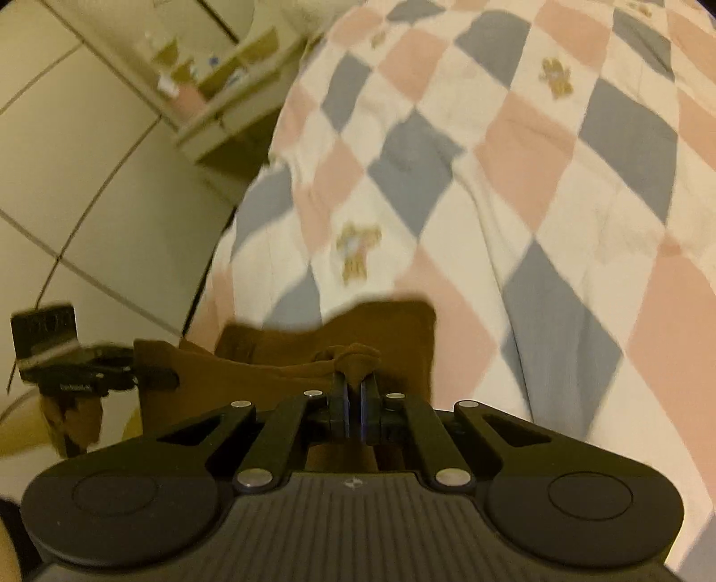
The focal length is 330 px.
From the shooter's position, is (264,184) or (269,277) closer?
(269,277)

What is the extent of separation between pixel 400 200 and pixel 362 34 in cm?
50.4

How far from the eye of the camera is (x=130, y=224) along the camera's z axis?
1.18m

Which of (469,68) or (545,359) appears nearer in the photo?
(545,359)

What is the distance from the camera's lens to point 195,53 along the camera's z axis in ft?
3.47

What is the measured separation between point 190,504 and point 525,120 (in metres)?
0.44

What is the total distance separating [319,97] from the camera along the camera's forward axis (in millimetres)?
573

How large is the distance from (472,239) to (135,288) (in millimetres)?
1377

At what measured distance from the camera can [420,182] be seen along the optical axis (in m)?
0.36

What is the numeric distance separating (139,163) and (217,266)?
119.7 centimetres

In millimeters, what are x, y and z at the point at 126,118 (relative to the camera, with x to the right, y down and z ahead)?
(-1064, -816, 1120)

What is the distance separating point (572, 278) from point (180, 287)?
59.80 inches

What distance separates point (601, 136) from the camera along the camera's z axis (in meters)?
0.27

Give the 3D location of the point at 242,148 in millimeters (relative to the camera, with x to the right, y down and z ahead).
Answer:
(-566, -702, 1474)

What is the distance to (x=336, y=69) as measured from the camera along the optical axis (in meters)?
0.57

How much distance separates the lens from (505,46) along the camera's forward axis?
36.3cm

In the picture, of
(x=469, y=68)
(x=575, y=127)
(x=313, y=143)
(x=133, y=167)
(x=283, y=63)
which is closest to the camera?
(x=575, y=127)

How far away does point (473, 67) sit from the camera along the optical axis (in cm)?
38.6

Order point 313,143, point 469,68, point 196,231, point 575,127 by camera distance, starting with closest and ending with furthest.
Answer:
point 575,127 < point 469,68 < point 313,143 < point 196,231

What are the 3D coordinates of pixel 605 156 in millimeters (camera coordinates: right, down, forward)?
(256, -144, 257)

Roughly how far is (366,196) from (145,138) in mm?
1439

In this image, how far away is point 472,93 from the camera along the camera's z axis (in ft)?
1.24

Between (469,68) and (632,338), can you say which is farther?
(469,68)
